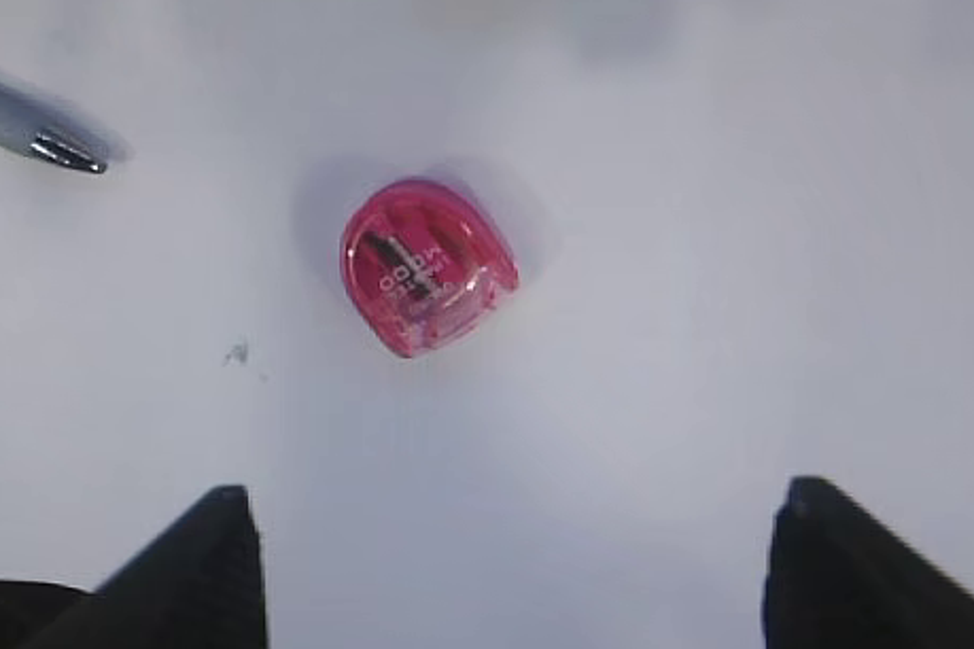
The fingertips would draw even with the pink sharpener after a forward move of 0.131 m.
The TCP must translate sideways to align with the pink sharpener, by 0.017 m left.
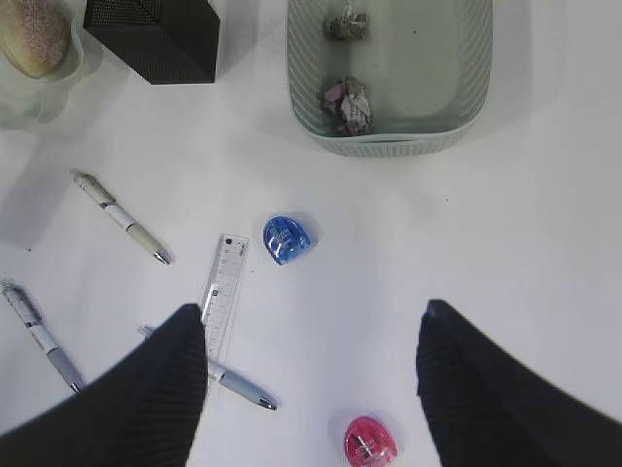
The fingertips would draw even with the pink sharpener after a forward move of 0.175 m.
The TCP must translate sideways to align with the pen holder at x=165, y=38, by 0.114 m left.
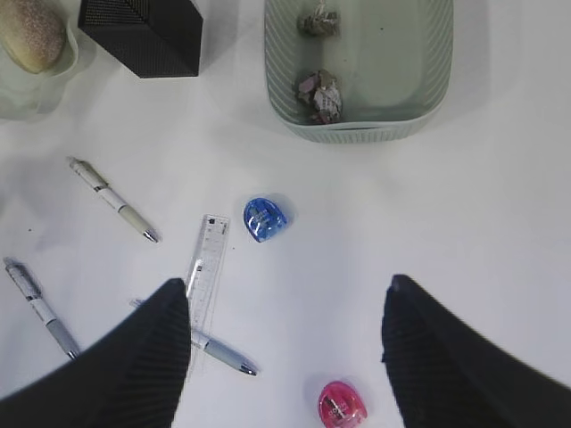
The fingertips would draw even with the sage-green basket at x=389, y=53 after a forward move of 0.362 m.
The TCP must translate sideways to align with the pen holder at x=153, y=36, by 0.112 m left.
